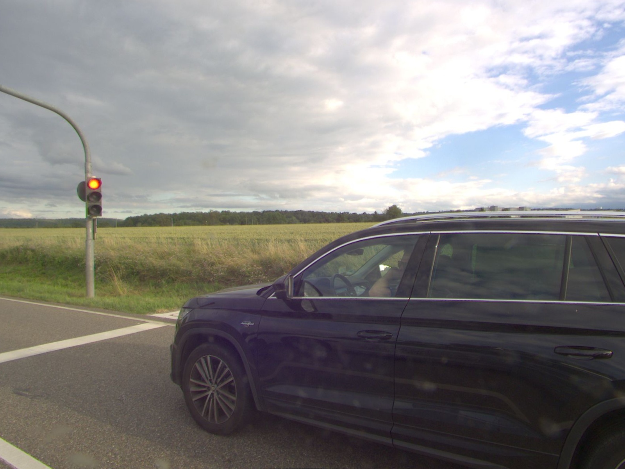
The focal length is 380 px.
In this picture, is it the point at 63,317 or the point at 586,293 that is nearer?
the point at 586,293

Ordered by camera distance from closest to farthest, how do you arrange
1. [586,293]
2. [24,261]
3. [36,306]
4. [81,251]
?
[586,293], [36,306], [81,251], [24,261]

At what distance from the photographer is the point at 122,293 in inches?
475

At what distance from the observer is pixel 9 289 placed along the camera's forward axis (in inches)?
482

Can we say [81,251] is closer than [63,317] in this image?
No

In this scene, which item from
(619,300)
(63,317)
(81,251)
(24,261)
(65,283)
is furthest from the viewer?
(24,261)

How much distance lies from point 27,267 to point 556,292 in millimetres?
23805

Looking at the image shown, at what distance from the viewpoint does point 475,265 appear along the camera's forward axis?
2261mm

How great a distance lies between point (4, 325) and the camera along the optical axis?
704 cm

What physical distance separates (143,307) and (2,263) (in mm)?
18790

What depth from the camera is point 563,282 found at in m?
2.07

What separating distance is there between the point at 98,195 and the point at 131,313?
186 inches

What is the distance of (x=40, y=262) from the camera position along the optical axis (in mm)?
19354

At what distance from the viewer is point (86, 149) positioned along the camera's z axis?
1130 cm

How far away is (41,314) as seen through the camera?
26.7ft

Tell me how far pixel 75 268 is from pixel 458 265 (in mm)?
19351

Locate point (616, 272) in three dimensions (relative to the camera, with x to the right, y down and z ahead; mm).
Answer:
(1505, 182, 1944)

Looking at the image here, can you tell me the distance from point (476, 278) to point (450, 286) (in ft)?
0.59

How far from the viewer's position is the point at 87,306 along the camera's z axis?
9.22 m

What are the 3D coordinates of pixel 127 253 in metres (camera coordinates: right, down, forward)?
(-7.68, 0.78, 15.68)

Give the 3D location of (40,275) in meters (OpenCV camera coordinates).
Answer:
(-13.05, 1.90, 17.96)

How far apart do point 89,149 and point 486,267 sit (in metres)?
12.2
